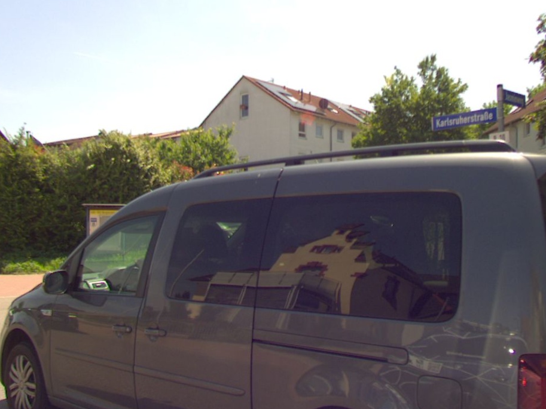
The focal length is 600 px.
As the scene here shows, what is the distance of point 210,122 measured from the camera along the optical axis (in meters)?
54.9

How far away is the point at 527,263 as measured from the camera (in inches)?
82.9

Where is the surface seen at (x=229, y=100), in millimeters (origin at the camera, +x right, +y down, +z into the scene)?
(-3884, -9074, 53485)

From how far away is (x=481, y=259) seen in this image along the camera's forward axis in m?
2.16

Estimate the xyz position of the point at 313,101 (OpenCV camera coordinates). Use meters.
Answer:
(3.99, -9.65, 57.70)

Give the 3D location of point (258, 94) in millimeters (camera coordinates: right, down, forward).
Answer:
(-1237, -9120, 51120)

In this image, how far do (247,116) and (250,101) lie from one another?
4.15 ft

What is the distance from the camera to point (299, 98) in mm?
55697

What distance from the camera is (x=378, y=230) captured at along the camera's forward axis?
7.99ft

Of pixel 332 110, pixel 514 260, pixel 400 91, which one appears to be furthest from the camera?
pixel 332 110

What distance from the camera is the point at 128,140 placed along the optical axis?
63.7 feet

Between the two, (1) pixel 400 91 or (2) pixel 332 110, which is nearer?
(1) pixel 400 91

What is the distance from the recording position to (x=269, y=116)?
165 feet

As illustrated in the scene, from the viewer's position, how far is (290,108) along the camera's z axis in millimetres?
48963

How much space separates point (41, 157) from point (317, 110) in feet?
124

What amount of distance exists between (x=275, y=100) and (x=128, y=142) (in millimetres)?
31373

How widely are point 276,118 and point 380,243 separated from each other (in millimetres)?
47631

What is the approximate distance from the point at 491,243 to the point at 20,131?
18.3m

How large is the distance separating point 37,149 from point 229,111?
3513 centimetres

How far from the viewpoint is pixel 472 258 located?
7.27 ft

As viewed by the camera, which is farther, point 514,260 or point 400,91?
point 400,91

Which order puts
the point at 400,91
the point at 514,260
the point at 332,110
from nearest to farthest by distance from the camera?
1. the point at 514,260
2. the point at 400,91
3. the point at 332,110
